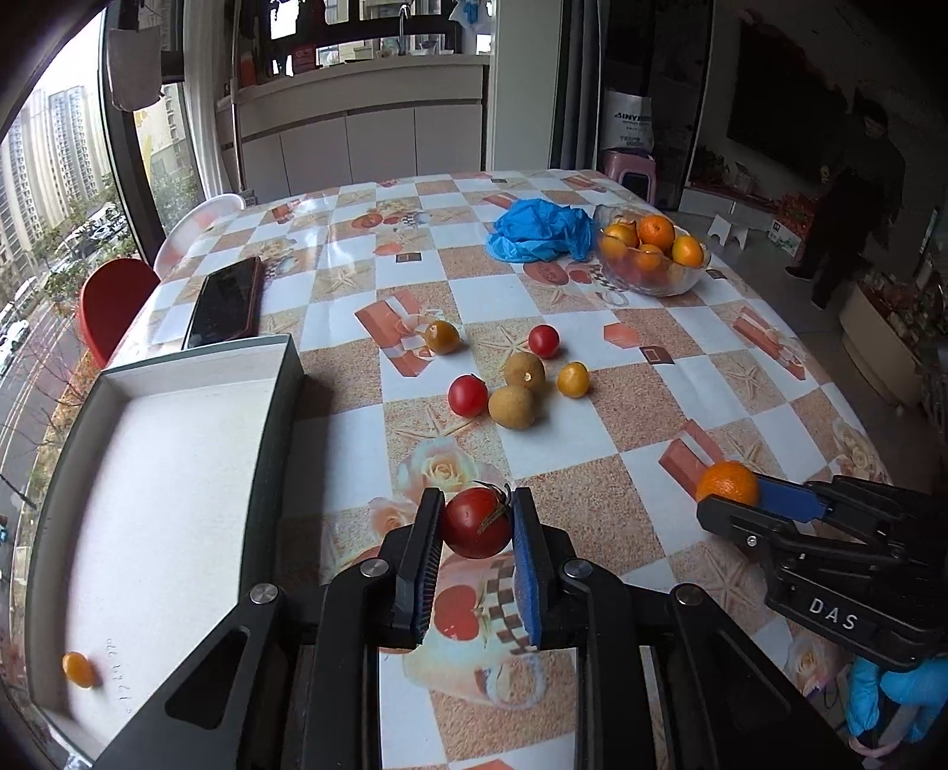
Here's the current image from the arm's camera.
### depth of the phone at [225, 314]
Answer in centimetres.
27 centimetres.

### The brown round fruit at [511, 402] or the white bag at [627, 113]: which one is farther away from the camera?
The white bag.

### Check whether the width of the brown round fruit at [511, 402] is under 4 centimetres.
Yes.

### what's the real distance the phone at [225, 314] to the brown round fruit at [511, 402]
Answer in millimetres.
277 millimetres.

